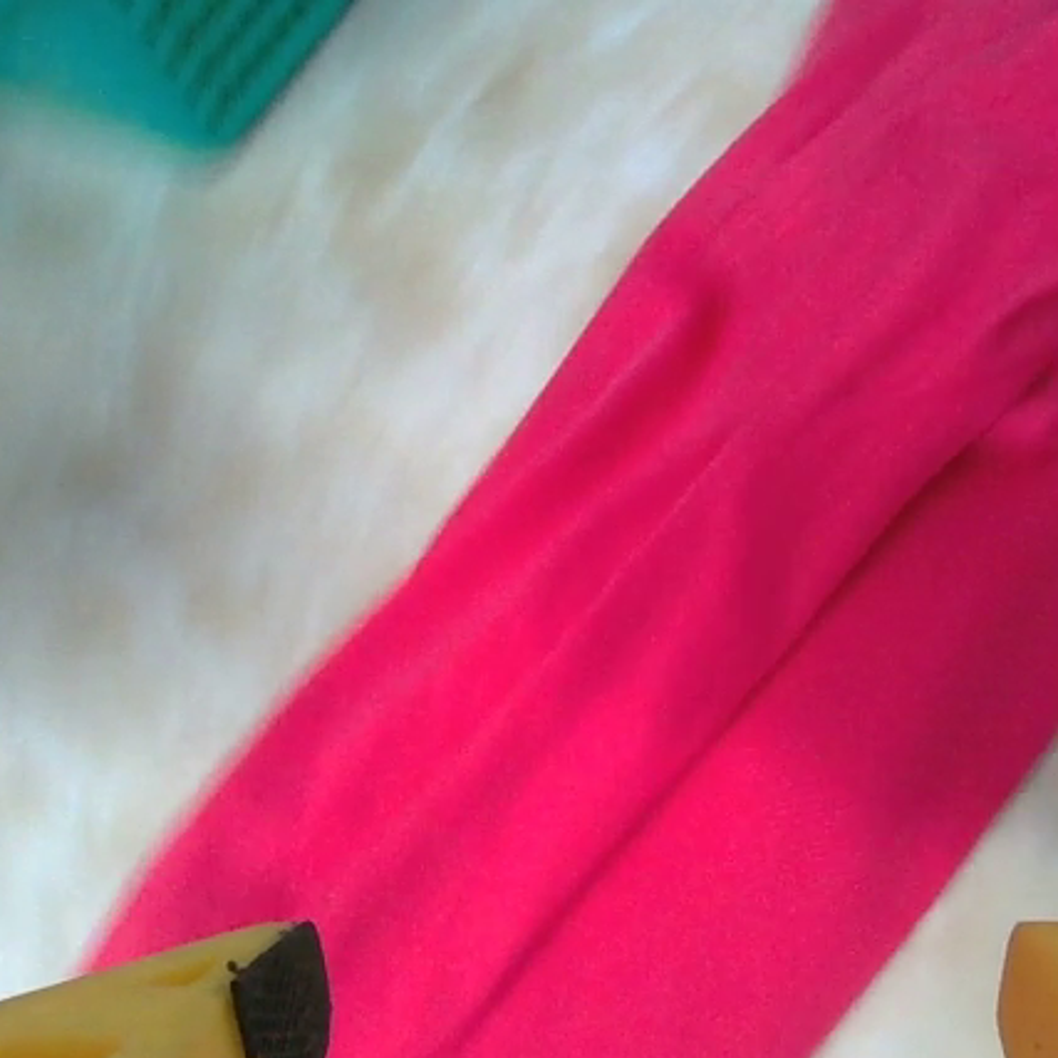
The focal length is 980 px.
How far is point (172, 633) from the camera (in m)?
0.29
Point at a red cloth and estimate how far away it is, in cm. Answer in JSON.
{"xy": [890, 432], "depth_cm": 22.2}
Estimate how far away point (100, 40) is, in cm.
31.2
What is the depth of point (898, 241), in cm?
24.0
